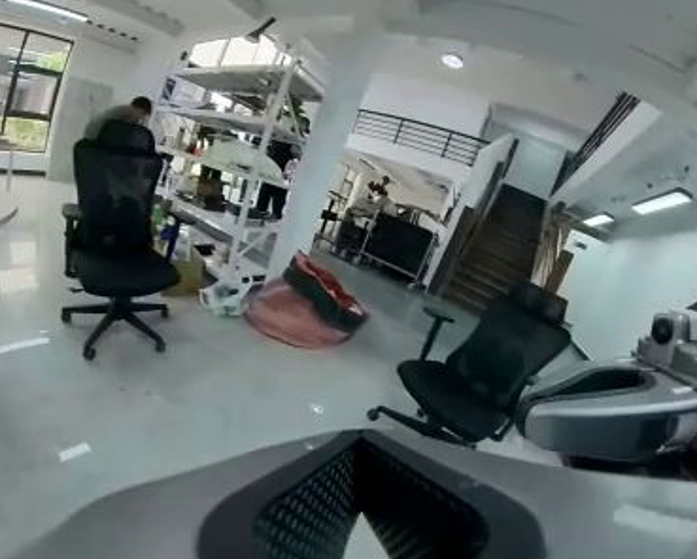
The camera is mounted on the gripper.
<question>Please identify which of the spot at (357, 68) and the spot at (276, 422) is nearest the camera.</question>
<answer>The spot at (276, 422)</answer>
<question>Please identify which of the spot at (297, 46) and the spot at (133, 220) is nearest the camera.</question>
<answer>The spot at (133, 220)</answer>
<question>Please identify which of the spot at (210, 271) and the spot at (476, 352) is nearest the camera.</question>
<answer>The spot at (476, 352)</answer>
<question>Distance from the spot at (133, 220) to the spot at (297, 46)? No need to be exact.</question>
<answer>1.8 m</answer>
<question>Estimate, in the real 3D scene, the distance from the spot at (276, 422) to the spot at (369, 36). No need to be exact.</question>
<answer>2.9 m</answer>
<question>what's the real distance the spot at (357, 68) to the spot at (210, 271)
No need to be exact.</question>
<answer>2.0 m</answer>
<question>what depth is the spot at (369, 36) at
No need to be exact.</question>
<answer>2.0 m</answer>
